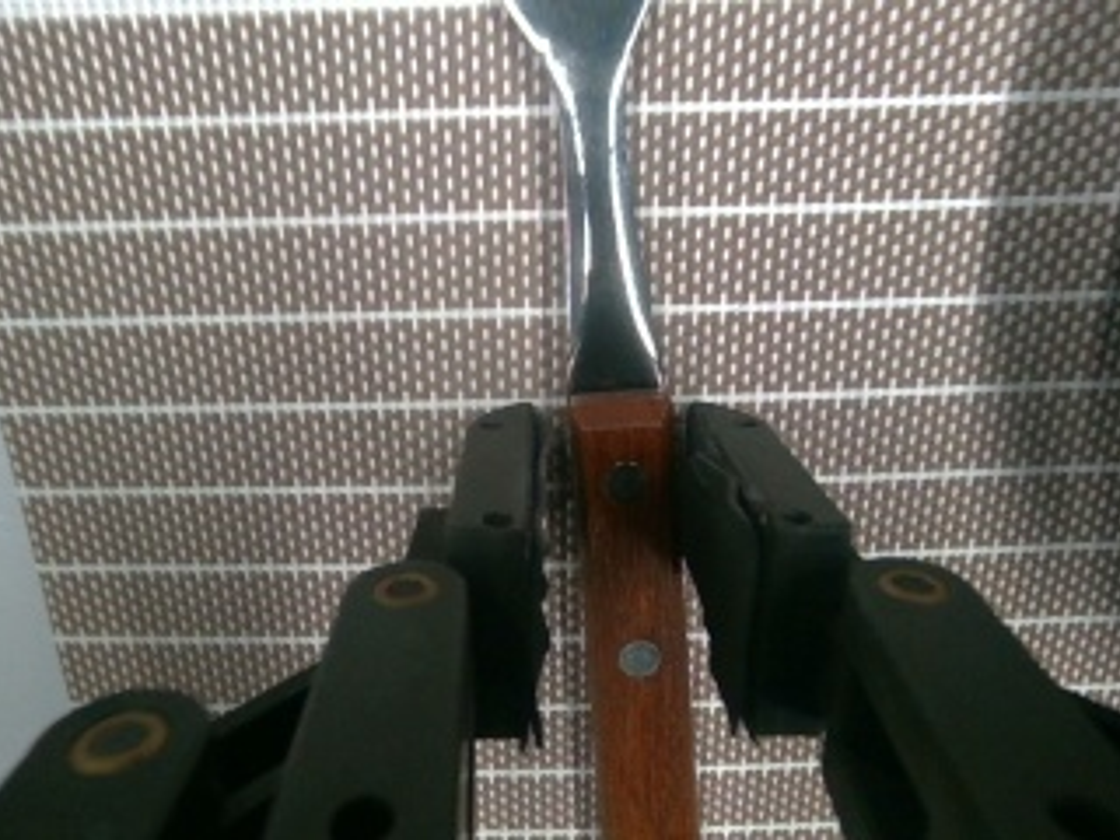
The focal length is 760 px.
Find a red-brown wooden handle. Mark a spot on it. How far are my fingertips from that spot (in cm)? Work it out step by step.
Where the fingertips would meet: at (604, 464), depth ≈ 11.2 cm
Red-brown wooden handle: at (621, 421), depth ≈ 8.5 cm
Forward = object depth - fingertip depth = 8.5 - 11.2 = -2.7 cm
Right of the fingertips ≈ 0.0 cm
Down from the fingertips ≈ -0.6 cm
Total distance = √(forward² + right² + down²) = √((-2.7)² + 0.0² + (-0.6)²) = 2.8 cm
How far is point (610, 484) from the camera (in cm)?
8.6
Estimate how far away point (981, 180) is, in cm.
9.9
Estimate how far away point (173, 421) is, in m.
0.110
